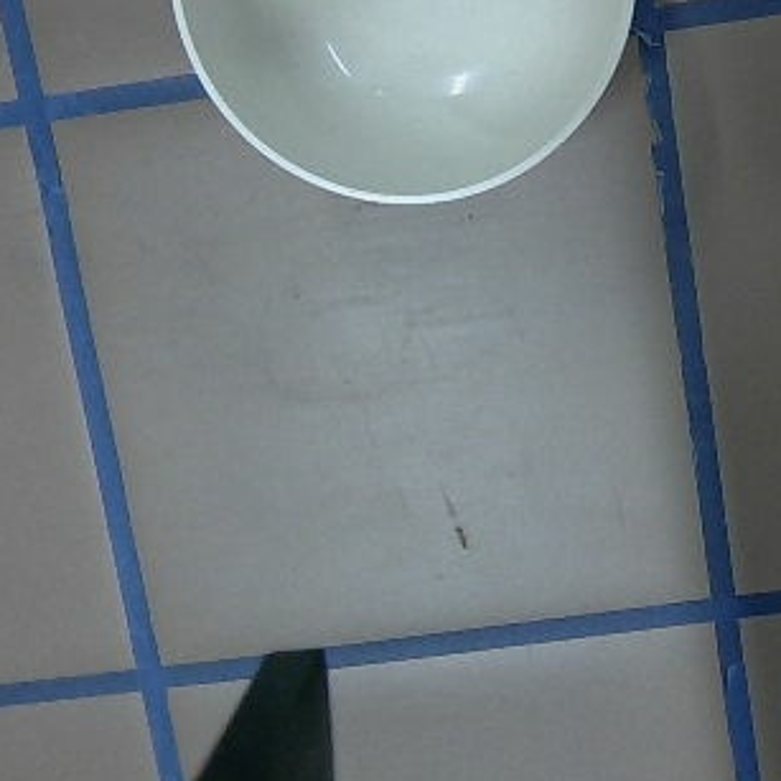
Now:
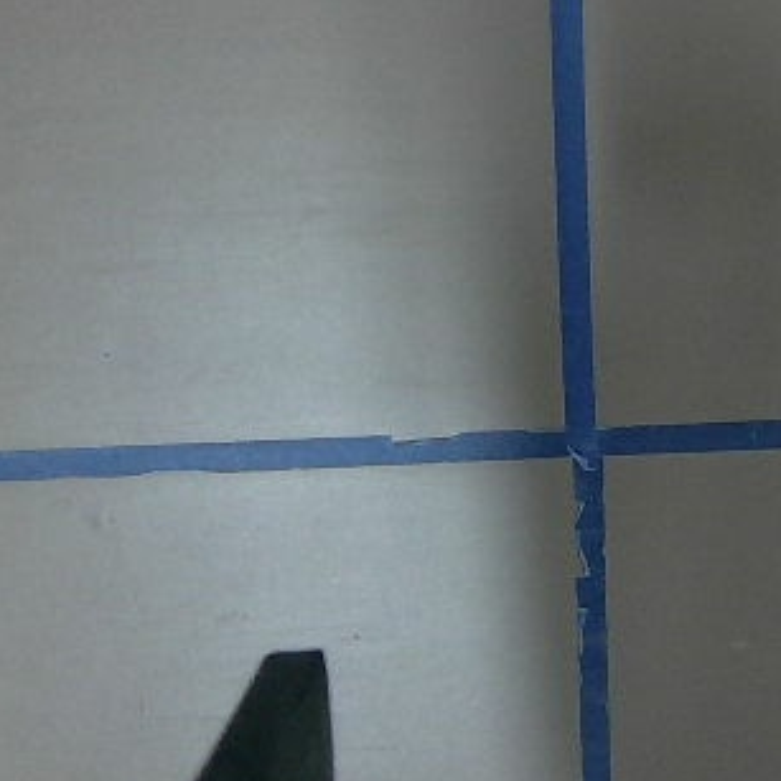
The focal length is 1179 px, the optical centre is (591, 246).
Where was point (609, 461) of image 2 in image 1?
[670, 36]
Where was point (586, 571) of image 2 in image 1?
[659, 133]
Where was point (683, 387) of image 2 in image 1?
out of view
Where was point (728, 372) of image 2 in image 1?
out of view
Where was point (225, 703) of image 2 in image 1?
[366, 285]
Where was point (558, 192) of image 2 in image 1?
out of view
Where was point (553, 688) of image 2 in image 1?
[643, 248]
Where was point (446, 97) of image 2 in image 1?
out of view
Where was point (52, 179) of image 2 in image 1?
out of view
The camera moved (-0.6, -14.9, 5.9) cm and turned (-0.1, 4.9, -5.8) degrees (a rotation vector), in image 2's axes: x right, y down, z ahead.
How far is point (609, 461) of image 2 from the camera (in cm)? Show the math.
In image 1: (670, 36)
Lens distortion: small
Without the rotation = (670, 36) rotated by (0.1, -4.9, 5.8) degrees = (590, 38)
Disparity in y = 38 - 461 = -423 px
Pixels from centre = 38 - 246 = -208 px
Depth = (focal length × move down - pixels from centre × move ahead) / disparity = (1179 × (-14.9) - (-208) × 5.9) / (-423) = (-17567.1 - (-1227.2)) / (-423) = -16339.9 / (-423) = 38.6 cm
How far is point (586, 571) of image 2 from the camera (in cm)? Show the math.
In image 1: (659, 133)
Lens distortion: small
Without the rotation = (659, 133) rotated by (0.1, -4.9, 5.8) degrees = (569, 133)
Disparity in y = 133 - 571 = -438 px
Pixels from centre = 133 - 246 = -113 px
Depth = (focal length × move down - pixels from centre × move ahead) / disparity = (1179 × (-14.9) - (-113) × 5.9) / (-438) = (-17567.1 - (-666.7)) / (-438) = -16900.4 / (-438) = 38.6 cm
